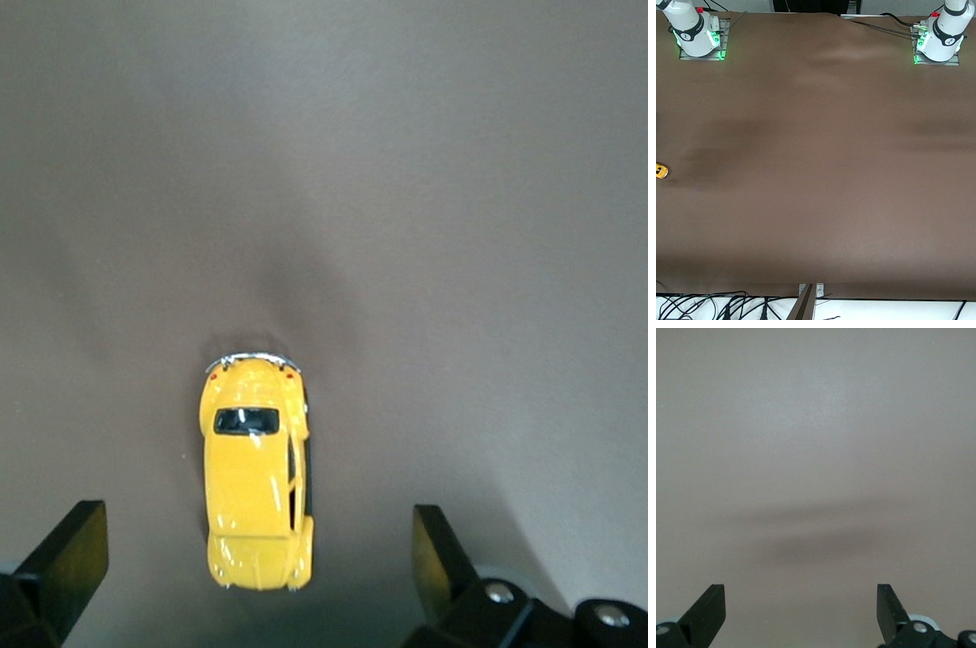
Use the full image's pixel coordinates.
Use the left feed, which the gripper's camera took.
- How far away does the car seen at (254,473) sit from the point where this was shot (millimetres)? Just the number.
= 207
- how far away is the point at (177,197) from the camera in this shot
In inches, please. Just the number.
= 8.8
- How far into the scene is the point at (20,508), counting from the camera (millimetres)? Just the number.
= 247
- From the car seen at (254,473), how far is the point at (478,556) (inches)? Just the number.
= 4.6
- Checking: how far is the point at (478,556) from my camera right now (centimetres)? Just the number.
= 24.5
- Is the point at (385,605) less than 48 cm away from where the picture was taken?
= yes
